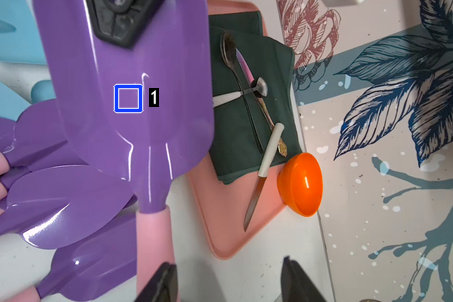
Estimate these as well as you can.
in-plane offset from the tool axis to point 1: 0.05 meters to the left / 0.05 meters up.
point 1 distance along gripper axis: 0.05 meters.
